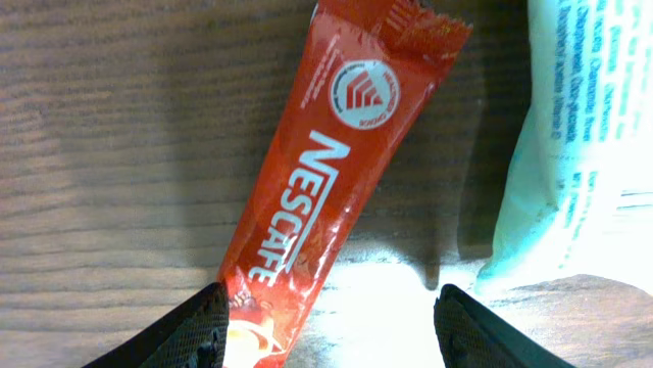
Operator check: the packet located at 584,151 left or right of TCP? right
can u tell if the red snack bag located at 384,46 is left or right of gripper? right
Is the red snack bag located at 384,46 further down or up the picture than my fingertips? up
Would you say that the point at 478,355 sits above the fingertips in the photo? no
